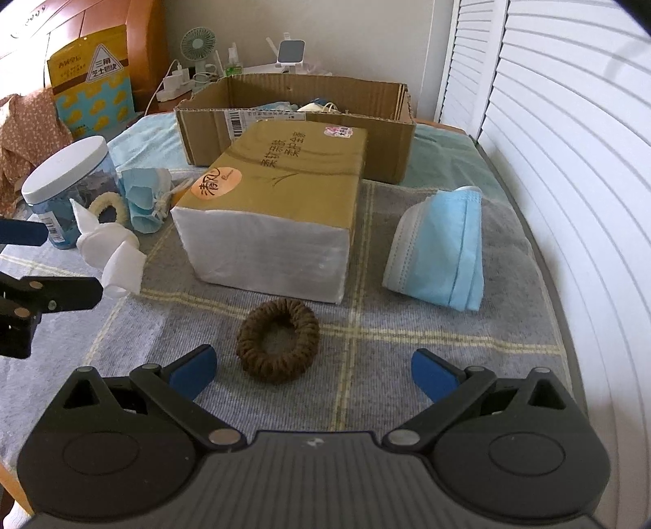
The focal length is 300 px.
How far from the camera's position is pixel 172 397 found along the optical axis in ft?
0.23

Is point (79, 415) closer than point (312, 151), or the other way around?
point (79, 415)

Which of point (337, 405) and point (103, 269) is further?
point (103, 269)

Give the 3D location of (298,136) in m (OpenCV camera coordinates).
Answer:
(-0.012, -0.099, 0.194)

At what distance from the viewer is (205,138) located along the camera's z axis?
0.26 meters

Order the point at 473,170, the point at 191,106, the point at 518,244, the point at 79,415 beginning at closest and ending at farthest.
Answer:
the point at 79,415
the point at 518,244
the point at 191,106
the point at 473,170

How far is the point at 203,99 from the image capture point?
0.910ft

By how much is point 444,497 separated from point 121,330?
190 mm

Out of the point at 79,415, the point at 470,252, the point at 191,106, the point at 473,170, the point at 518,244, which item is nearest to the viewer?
the point at 79,415

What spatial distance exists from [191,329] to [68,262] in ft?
0.51

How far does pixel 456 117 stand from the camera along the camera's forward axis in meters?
0.61

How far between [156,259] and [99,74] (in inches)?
31.78

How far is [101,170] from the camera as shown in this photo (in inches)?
8.12

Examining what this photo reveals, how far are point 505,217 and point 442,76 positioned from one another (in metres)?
0.76

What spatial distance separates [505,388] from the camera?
0.07 m

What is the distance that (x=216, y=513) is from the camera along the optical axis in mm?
33

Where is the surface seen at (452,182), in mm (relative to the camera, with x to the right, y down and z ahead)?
(135, -96, 266)

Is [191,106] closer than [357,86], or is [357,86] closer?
[191,106]

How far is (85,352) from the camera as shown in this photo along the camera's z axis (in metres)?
0.15

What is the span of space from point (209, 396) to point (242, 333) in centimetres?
3.7

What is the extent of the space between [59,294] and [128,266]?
0.06 m

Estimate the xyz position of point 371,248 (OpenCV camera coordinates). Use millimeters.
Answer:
(38, -21, 206)

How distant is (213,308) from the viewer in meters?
0.17
